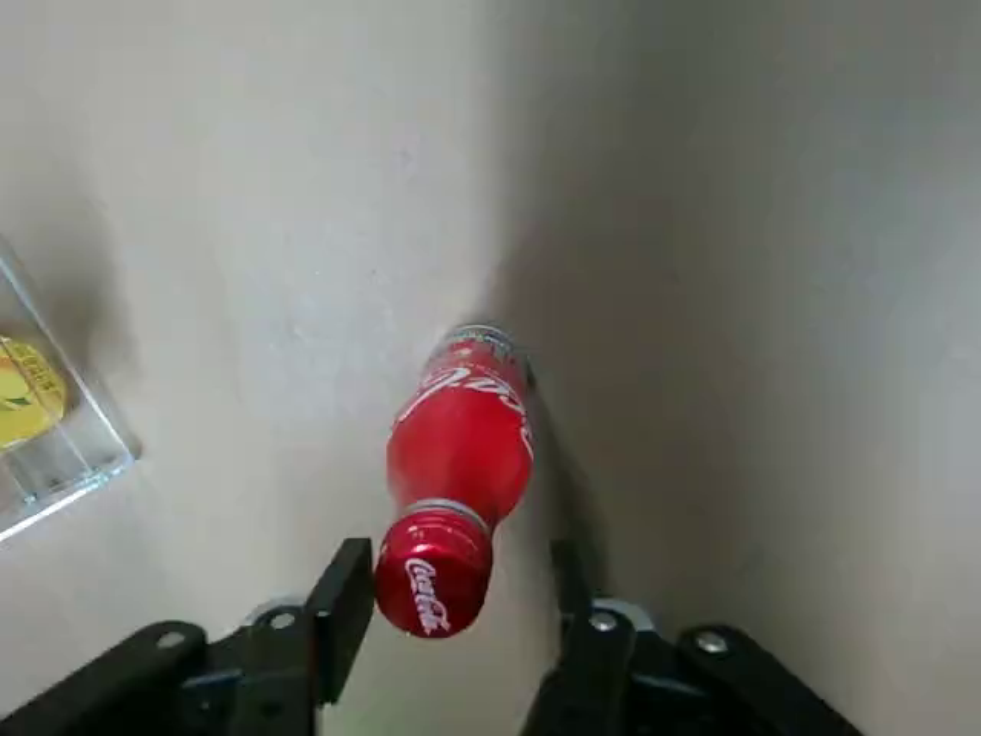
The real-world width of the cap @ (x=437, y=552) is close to 1.1 in.
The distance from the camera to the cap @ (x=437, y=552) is 5.7 in.
